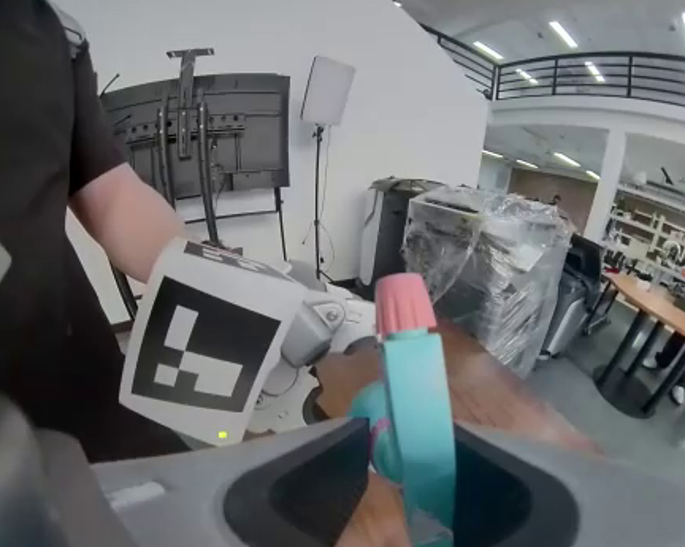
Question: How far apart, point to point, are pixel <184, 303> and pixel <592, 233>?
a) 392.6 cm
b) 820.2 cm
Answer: a

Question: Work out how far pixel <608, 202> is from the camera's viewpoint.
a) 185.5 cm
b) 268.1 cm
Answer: a

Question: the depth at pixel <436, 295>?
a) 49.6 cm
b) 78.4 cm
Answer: b

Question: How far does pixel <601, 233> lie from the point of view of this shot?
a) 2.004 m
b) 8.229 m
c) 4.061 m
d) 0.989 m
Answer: a

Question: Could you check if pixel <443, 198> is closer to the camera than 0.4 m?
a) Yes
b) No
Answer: b

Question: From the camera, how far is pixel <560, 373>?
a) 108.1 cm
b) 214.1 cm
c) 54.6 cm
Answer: a

